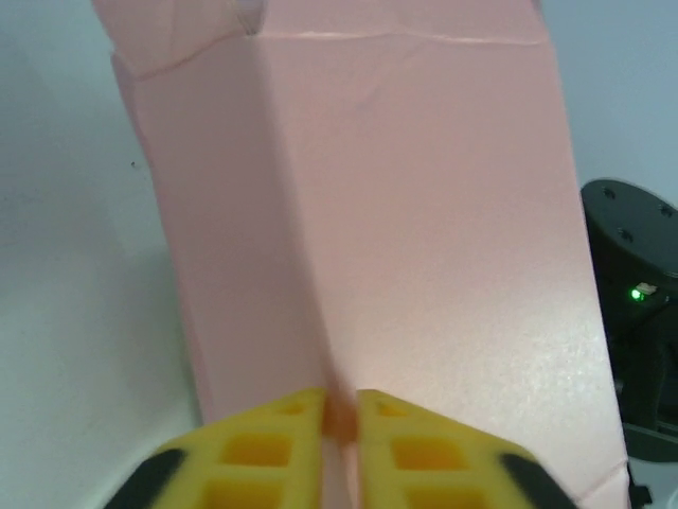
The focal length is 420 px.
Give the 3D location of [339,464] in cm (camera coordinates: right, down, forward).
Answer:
(0.1, 4.9, 9.7)

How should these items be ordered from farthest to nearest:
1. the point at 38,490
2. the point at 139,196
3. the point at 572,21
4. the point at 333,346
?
the point at 572,21 > the point at 139,196 > the point at 38,490 > the point at 333,346

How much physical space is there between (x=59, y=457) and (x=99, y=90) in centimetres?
16.6

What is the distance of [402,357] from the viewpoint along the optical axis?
0.112m

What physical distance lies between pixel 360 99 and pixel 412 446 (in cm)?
8.5

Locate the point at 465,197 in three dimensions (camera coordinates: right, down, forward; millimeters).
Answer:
(40, -17, 127)

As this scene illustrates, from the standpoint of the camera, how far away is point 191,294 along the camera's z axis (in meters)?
0.134

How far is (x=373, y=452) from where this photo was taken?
64mm

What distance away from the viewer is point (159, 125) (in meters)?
0.122

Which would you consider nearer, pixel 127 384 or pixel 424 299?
pixel 424 299

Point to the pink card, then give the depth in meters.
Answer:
(424, 213), 0.119 meters

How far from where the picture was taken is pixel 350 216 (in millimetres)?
107

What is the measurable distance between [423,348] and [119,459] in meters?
0.135

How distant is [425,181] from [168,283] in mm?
146

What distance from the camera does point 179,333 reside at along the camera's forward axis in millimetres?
205

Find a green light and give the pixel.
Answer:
[636, 294]

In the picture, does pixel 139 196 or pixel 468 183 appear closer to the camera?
pixel 468 183

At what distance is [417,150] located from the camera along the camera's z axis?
120 millimetres

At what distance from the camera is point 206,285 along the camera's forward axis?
128 millimetres
